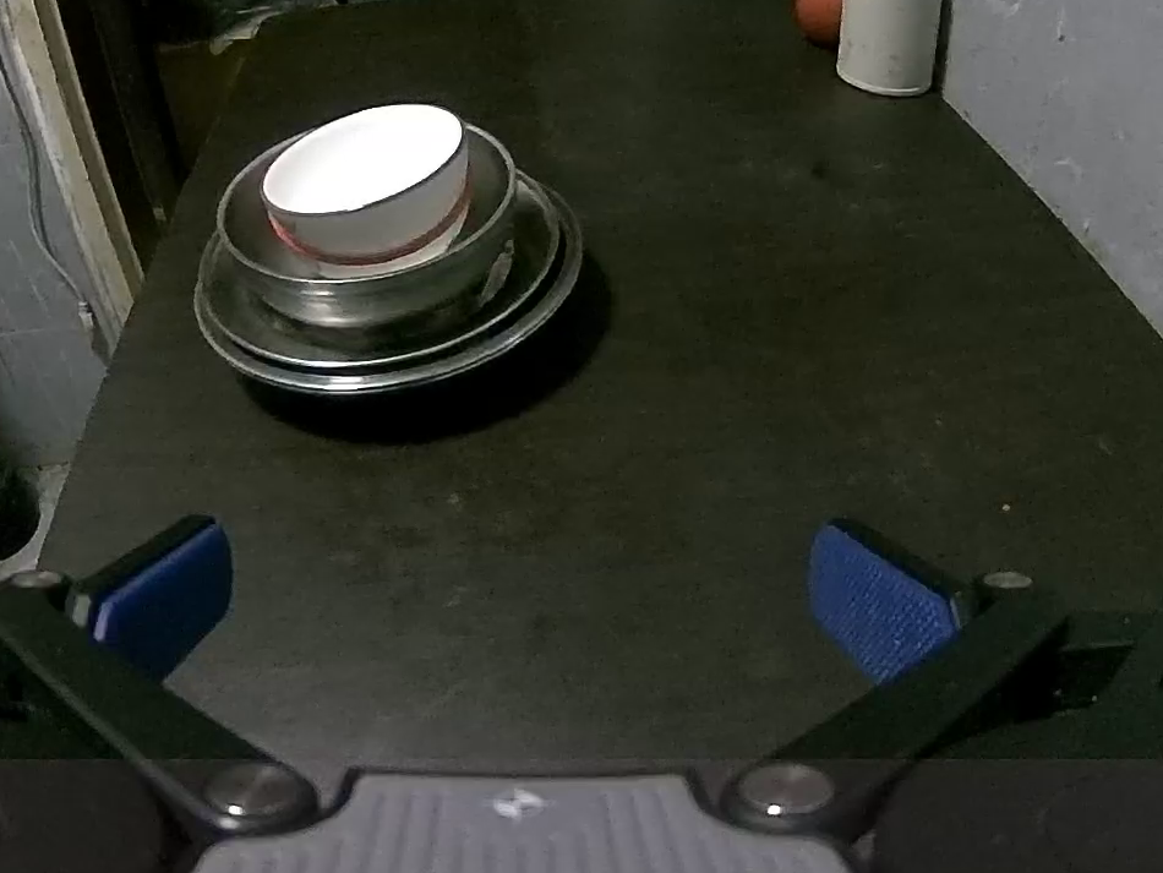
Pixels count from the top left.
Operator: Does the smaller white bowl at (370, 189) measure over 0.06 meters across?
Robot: yes
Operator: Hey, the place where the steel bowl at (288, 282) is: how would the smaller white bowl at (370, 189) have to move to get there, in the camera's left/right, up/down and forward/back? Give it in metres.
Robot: left 0.031 meters / down 0.036 meters / back 0.008 meters
